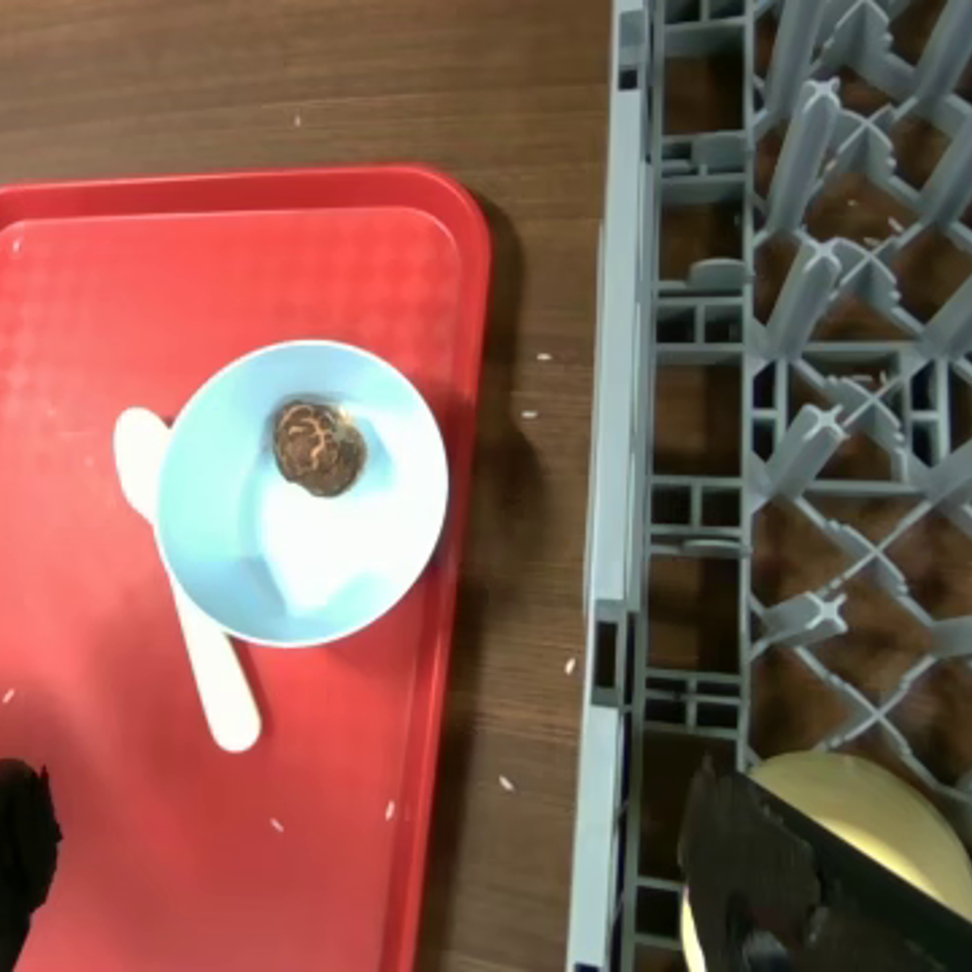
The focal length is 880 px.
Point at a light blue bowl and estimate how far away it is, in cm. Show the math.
Position in the image: (295, 565)
Endpoints: (257, 640), (348, 345)
Apparent span = √((348 − 257)² + (640 − 345)²) = 309 px
Actual span ≈ 12.0 cm
Depth = focal length × actual span ÷ apparent span = 880 × 12.0 ÷ 309 = 34.2 cm
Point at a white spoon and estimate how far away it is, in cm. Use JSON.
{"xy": [139, 433], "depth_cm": 40.1}
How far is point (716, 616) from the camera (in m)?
0.320
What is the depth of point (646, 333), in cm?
29.0
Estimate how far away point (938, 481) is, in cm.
29.2
